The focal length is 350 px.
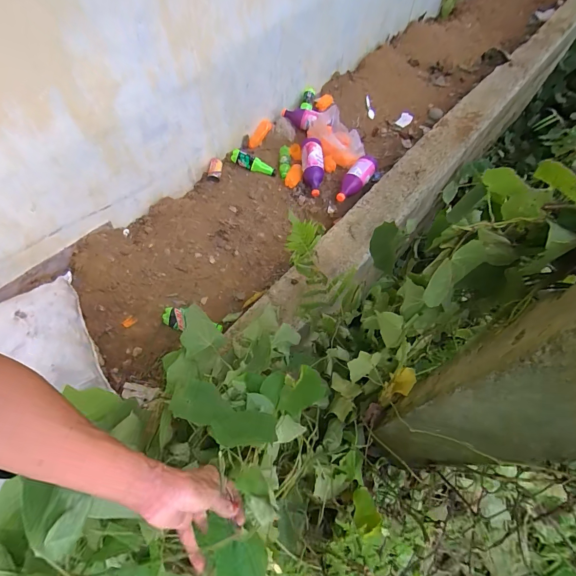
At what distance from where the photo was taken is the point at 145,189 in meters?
1.25

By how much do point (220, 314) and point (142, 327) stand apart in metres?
0.26

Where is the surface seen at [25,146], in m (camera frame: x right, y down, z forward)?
(-0.690, -0.372, 0.888)

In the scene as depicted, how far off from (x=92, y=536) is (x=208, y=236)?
1015mm

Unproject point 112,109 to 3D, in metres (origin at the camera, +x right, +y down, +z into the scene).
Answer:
(-0.509, -0.517, 0.990)

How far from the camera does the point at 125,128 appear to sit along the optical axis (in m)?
1.07

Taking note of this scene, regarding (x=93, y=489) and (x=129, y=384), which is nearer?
(x=93, y=489)

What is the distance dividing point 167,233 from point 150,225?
0.08 metres

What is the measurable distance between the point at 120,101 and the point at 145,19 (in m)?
0.23

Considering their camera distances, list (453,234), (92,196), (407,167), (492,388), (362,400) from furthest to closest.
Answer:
(407,167) → (92,196) → (362,400) → (453,234) → (492,388)

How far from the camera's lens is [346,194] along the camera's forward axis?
136.6cm

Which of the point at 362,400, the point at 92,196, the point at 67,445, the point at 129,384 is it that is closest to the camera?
the point at 67,445

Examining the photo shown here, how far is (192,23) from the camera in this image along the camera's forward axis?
40.97 inches

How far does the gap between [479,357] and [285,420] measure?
0.30 meters

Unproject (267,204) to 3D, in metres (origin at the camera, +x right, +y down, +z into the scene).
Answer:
(-0.087, -0.336, 1.395)

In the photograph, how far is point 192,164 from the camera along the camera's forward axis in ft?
4.63

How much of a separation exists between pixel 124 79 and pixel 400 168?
977 millimetres

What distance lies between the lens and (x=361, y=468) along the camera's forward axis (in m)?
0.69

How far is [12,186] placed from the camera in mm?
927

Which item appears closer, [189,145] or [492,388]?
[492,388]

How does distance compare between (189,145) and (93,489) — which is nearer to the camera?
(93,489)

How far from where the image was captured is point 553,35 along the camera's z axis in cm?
164.0

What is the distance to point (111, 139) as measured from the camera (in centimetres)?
104.4
